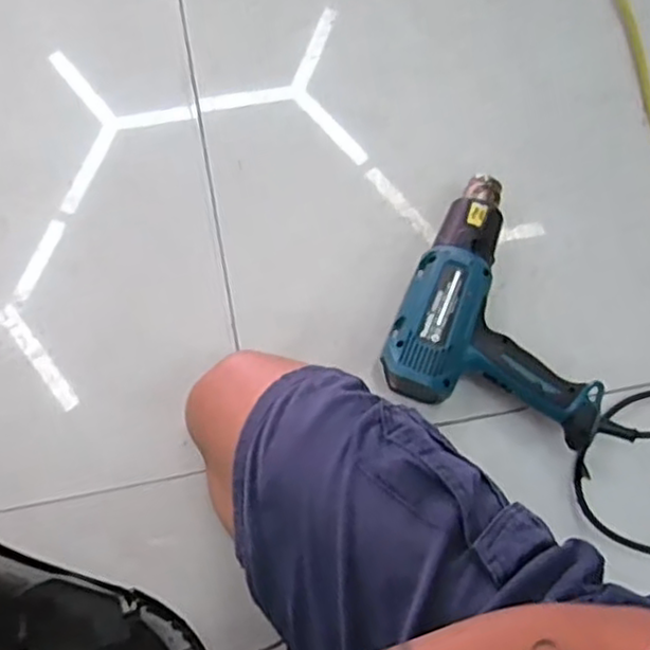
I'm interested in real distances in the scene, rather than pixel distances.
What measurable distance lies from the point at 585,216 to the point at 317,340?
0.310 meters

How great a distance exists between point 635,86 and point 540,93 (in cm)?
10.6

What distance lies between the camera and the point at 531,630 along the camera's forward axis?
1.034 ft

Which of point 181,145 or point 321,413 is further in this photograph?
point 181,145

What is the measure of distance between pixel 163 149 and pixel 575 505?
0.552m

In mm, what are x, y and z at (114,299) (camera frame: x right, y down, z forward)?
(-211, -26, 743)

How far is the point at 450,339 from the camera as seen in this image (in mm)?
662

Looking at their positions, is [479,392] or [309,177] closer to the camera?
[479,392]

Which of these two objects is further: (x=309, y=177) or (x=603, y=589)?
(x=309, y=177)

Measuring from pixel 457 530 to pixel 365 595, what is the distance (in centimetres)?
7.1

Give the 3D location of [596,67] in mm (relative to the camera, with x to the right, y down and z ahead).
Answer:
(299, -283, 792)

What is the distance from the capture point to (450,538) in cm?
45.3

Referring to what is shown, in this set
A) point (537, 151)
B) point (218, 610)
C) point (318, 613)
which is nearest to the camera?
point (318, 613)

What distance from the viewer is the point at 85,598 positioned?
1.788ft

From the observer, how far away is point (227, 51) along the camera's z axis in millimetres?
809

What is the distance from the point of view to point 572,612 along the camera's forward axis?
1.053ft

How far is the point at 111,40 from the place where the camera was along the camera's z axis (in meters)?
0.813

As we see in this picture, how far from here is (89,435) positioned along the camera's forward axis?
706 millimetres

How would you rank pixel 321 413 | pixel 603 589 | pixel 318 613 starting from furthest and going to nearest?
pixel 321 413 → pixel 318 613 → pixel 603 589

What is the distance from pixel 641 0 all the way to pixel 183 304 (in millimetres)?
645

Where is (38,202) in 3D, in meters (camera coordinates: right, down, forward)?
(-0.293, -0.125, 0.759)

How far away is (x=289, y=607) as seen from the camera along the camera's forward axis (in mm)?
508

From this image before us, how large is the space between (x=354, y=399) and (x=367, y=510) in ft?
0.329
